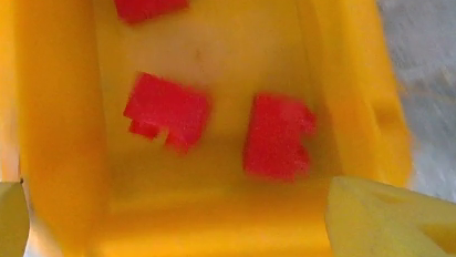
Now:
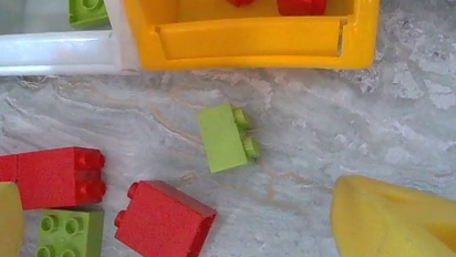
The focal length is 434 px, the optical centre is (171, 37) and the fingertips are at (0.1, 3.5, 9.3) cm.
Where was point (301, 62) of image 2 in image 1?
out of view
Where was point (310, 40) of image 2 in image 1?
[295, 244]
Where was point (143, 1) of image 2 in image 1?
[60, 234]
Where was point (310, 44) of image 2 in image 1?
[295, 245]
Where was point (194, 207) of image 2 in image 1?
out of view
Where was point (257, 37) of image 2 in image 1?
[227, 245]
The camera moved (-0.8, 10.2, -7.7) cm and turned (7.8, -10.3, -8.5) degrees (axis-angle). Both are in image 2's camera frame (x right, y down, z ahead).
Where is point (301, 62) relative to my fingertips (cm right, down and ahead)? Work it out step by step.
In image 1: out of view, so can't triangulate
Estimated depth: about 21.7 cm
Right of the camera = (x - centre x) * depth / focal length = (301 - 171) * 21.7 / 434 = 6.5 cm
Down from the camera = (y - centre y) * depth / focal length = (62 - 37) * 21.7 / 434 = 1.2 cm
From the fingertips = (right, down, depth) - fingertips = (6.5, 1.2, 21.7) - (0.1, 3.5, 9.3) = (6.4, -2.3, 12.4) cm
Between the fingers? no
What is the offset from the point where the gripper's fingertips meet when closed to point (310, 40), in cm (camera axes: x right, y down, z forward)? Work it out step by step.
In image 1: (295, 244)
Lens distortion: small
Without the rotation = (295, 244) rotated by (-7.8, 10.3, 8.5) degrees = (357, 366)
Disparity in y = 366 - 40 = 326 px
Pixels from centre = 366 - 37 = 329 px
Depth = (focal length * move down - pixels from centre * move ahead) / disparity = (434 * 10.2 - 329 * (-7.7)) / 326 = (4426.8 - (-2533.3)) / 326 = 6960.1 / 326 = 21.4 cm
Right of the camera = (x - centre x) * depth / focal length = (310 - 171) * 21.4 / 434 = 6.9 cm
Down from the camera = (y - centre y) * depth / focal length = (40 - 37) * 21.4 / 434 = 0.1 cm
From the fingertips = (right, down, depth) - fingertips = (6.9, 0.1, 21.4) - (0.1, 3.5, 9.3) = (6.8, -3.4, 12.1) cm
Between the fingers? no
